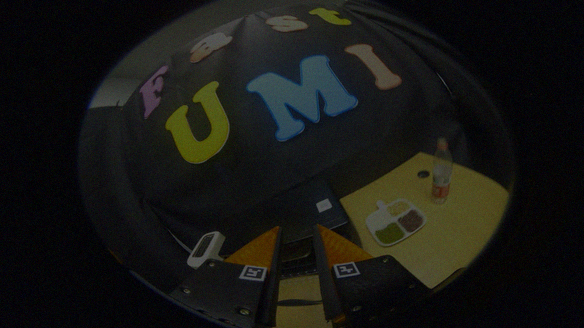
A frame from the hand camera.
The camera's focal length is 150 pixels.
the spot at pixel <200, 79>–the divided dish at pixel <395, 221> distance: 91.4 cm
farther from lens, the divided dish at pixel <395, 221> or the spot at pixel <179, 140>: the spot at pixel <179, 140>
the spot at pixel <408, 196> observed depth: 38.4 cm
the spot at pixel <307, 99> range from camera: 46.4 cm
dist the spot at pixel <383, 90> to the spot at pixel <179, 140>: 87.5 cm
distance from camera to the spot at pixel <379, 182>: 55.0 cm
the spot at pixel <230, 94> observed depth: 44.5 cm
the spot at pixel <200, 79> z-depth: 41.2 cm
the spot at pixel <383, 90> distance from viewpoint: 44.5 cm
